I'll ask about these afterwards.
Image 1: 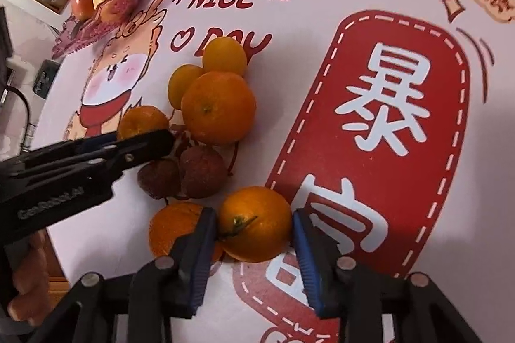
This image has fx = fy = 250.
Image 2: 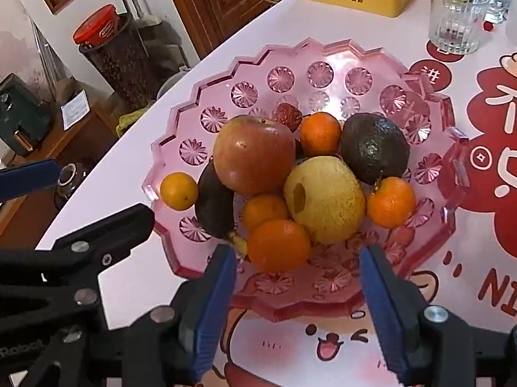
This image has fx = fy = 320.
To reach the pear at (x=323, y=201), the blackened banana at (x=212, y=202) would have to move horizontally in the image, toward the right.
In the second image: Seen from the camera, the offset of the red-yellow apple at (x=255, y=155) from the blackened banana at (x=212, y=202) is 3.8 centimeters right, 3.9 centimeters up and 1.5 centimeters back.
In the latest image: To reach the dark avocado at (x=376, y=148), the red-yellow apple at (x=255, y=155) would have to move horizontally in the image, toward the right.
